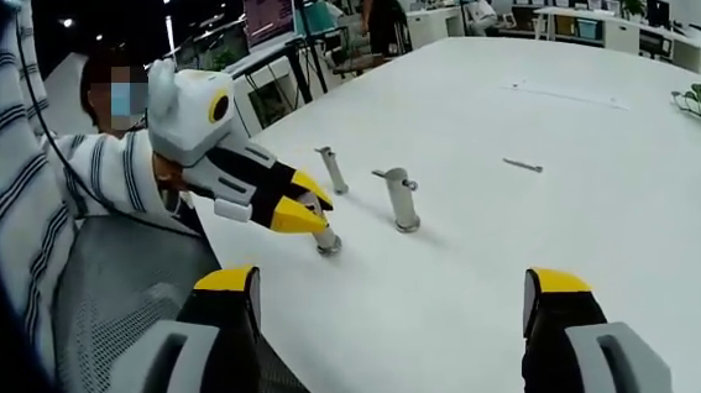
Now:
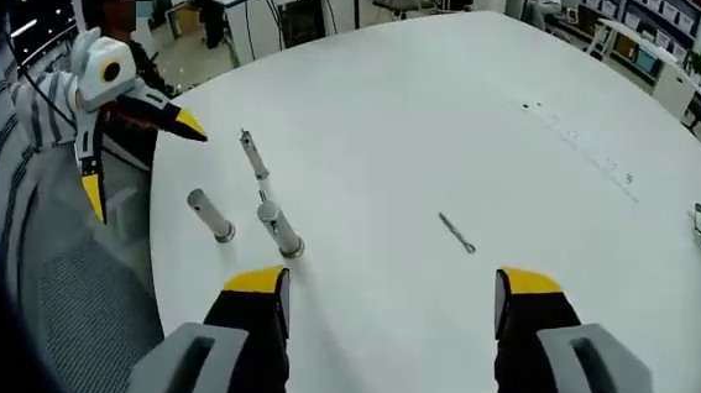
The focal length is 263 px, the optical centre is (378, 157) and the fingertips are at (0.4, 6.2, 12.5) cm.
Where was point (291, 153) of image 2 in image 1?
[356, 171]
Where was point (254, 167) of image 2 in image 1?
[334, 183]
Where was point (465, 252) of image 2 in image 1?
[536, 172]
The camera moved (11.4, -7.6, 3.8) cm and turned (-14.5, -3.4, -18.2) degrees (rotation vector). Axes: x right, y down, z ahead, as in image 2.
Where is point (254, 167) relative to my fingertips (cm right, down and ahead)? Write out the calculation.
Same point in image 1: (334, 183)
Lens distortion: too large to triangulate
Estimated depth ≈ 27.9 cm
Right of the camera ≈ -14.3 cm
Down from the camera ≈ 1.2 cm
From the fingertips = (right, down, depth) - fingertips = (-14.3, 1.2, 27.9) - (0.4, 6.2, 12.5) = (-14.7, -5.0, 15.4) cm
Is that point where the fingertips would close? no
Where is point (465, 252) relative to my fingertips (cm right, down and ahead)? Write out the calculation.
Same point in image 1: (536, 172)
Lens distortion: large, but it has little effect on this depth
Corrected for the turn = (536, 172) rotated by (14.5, 3.4, 18.2) degrees = (554, 159)
Disparity in y = 159 - 252 = -93 px
Pixels from centre = 159 - 157 = 2 px
Depth = (focal length · move down - pixels from centre · move ahead) / disparity = (263 · (-7.6) - 2 · 3.8) / (-93) = (-1998.8 - 7.6) / (-93) = -2006.4 / (-93) = 21.6 cm
Right of the camera ≈ 7.8 cm
Down from the camera ≈ 8.6 cm
From the fingertips = (right, down, depth) - fingertips = (7.8, 8.6, 21.6) - (0.4, 6.2, 12.5) = (7.4, 2.4, 9.1) cm
Is that point where the fingertips would close? no
